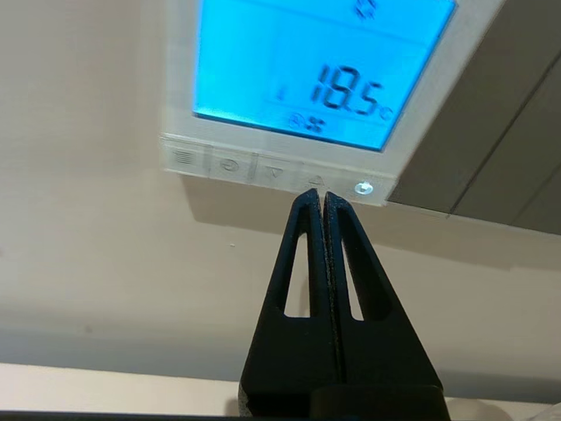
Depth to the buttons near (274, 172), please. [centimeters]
Approximately 13.7 cm
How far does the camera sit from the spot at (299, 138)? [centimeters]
Approximately 12.7 cm
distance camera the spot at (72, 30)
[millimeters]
Approximately 121 mm
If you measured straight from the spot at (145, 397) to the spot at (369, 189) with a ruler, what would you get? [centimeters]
Approximately 19.8 cm
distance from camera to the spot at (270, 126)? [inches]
Approximately 4.9 in
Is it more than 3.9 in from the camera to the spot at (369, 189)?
Yes
